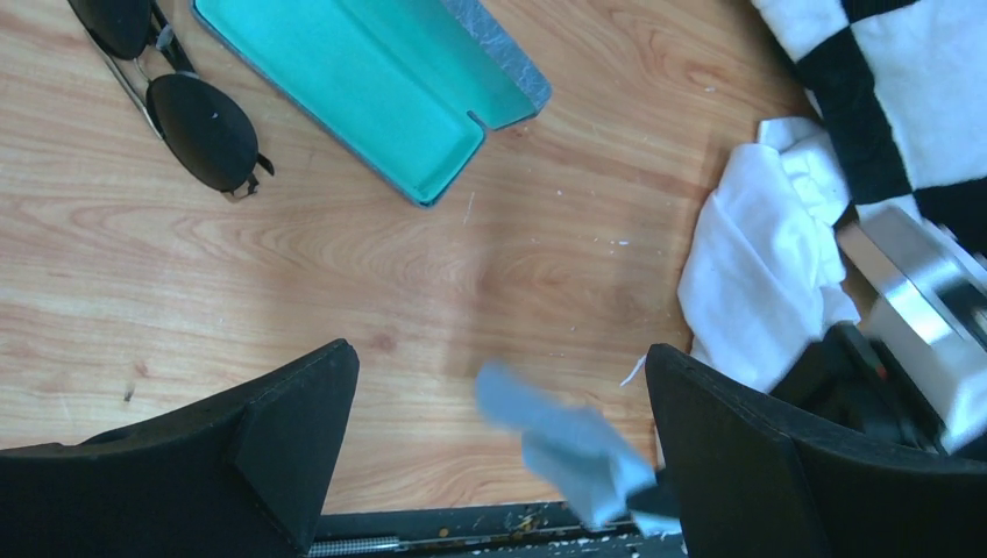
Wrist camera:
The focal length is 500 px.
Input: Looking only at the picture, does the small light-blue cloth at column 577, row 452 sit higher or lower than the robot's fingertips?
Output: lower
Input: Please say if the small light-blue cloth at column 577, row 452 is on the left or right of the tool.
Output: right
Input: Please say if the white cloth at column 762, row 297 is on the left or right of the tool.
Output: right
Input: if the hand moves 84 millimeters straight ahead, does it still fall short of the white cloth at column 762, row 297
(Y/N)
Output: Y
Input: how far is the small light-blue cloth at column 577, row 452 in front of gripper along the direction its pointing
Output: 24 millimeters
